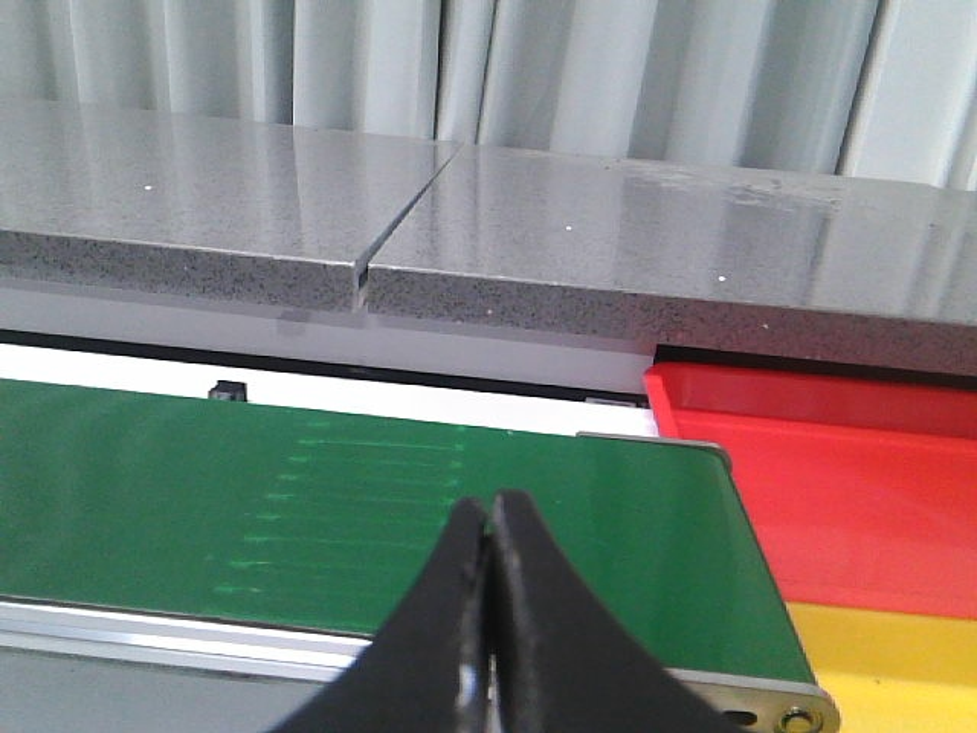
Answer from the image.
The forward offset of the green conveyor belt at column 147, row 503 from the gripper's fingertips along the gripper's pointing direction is 17.2cm.
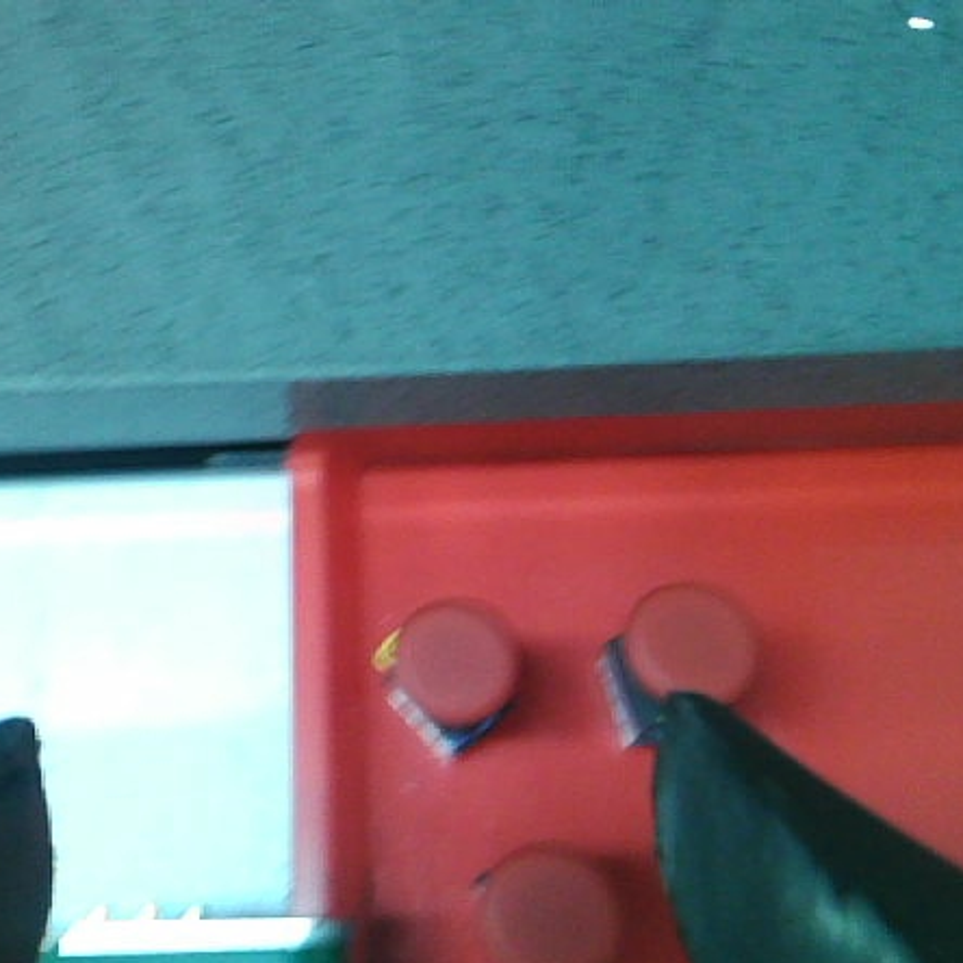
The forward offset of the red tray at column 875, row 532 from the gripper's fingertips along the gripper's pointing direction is 26.5cm.
